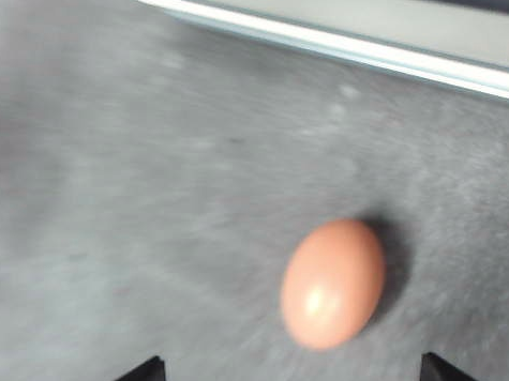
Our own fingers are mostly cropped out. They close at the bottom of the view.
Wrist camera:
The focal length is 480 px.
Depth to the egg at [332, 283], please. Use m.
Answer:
Approximately 0.201 m.
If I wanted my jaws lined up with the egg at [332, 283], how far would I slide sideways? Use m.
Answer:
Should be 0.016 m right.
